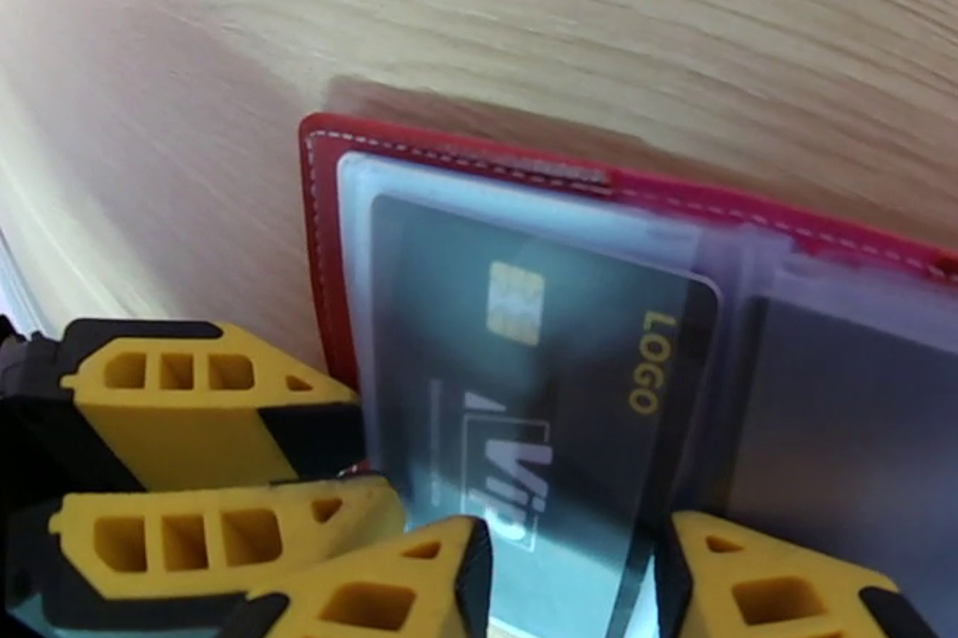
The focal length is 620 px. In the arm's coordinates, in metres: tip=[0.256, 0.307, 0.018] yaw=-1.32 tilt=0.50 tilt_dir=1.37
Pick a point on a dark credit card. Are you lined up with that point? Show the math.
Dark credit card: pixel (545, 358)
Spot straight below the gripper: (587, 533)
Gap right in the picture ≈ -0.007 m
Gap up in the picture ≈ 0.031 m
Picture right, in the arm's axes = (cos(yaw), sin(yaw)) = (cos(-1.32), sin(-1.32)) = (0.248, -0.969)
Picture up, in the arm's axes = (-sin(yaw), cos(yaw)) = (0.969, 0.248)
Move = gap right × picture right + gap up × picture up = -0.007 × (0.248, -0.969) + 0.031 × (0.969, 0.248) = (0.028, 0.014) m
Goal = tip + move = (0.256, 0.307) + (0.028, 0.014) = (0.284, 0.321) m
Length of the move = √(0.028² + 0.014²) = 0.031 m
Lined up (within 0.02 m)? 0.031 ≥ 0.02, so no
